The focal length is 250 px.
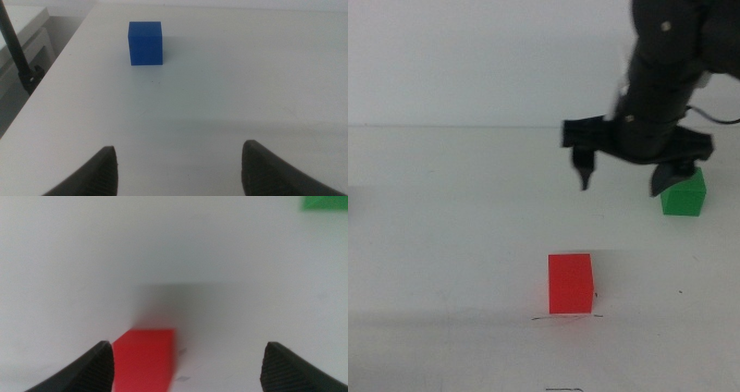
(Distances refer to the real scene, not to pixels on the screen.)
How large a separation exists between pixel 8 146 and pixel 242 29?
437 mm

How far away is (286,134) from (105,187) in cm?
24.3

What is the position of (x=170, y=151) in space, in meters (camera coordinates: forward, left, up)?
(0.265, 0.007, -0.056)

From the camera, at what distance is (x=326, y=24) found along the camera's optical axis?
0.53m

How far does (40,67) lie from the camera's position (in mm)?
475

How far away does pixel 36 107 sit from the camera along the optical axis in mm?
312

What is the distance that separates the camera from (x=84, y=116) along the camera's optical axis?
30.4cm

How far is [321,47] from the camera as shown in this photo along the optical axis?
17.57 inches

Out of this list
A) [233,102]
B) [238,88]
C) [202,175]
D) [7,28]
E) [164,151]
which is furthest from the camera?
[7,28]

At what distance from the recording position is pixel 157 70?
38.4 cm

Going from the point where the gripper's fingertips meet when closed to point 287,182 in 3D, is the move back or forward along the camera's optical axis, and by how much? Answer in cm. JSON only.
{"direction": "back", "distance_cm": 4.0}

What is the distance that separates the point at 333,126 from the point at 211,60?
0.20m

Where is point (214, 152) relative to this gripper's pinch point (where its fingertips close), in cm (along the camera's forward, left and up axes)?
(14.6, -3.7, -2.9)

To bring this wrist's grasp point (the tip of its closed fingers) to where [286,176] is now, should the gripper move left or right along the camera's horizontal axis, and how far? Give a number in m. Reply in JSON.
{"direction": "right", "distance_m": 0.033}

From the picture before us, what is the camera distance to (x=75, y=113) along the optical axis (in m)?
0.31

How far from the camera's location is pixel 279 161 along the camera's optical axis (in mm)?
93

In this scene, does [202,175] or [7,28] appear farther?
[7,28]

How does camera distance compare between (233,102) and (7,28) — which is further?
(7,28)

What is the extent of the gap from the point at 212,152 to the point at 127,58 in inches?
8.92

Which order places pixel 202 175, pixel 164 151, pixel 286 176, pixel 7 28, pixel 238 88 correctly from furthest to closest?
pixel 7 28 → pixel 238 88 → pixel 164 151 → pixel 202 175 → pixel 286 176

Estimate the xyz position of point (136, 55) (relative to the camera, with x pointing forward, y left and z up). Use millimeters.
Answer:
(382, 63, 68)

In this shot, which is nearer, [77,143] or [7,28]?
[77,143]

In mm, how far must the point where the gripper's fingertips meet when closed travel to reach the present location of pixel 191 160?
142

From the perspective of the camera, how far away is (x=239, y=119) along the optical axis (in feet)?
1.00

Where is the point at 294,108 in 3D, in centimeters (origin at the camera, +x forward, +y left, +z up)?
(31.9, -15.2, -1.2)

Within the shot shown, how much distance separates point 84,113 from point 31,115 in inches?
2.49

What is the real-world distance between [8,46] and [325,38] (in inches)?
22.72
